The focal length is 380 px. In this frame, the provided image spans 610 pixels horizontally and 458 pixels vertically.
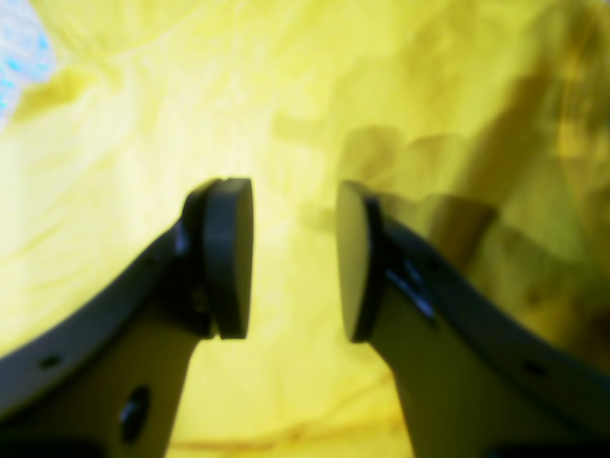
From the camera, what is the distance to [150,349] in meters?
0.073

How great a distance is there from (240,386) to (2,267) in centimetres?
22.7

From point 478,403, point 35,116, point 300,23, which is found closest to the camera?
point 478,403

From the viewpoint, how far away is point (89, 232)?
0.256 m

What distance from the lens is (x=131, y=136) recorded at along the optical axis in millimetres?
241

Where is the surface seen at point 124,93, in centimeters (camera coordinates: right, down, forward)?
(-11.9, -8.9, 24.3)

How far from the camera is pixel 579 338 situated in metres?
0.157

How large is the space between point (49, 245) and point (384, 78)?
0.258m

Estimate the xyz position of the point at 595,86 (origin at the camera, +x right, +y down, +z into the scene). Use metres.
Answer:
(0.114, -0.056, 0.152)

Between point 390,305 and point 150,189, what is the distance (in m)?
0.195

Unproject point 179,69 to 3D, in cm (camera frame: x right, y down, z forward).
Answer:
(-7.7, -9.7, 22.7)

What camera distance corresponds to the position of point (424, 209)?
177 millimetres

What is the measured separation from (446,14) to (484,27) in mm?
18

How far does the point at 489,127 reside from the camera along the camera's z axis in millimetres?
166

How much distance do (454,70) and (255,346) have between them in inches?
6.70

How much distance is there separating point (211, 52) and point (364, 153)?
0.111 m

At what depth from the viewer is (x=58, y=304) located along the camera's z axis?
267 millimetres

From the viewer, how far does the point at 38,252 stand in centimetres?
27.6

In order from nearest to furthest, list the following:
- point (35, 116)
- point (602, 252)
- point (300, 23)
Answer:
point (602, 252) → point (300, 23) → point (35, 116)

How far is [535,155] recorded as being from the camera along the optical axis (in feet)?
0.524

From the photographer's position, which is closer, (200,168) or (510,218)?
(510,218)

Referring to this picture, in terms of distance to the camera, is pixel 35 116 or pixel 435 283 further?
pixel 35 116
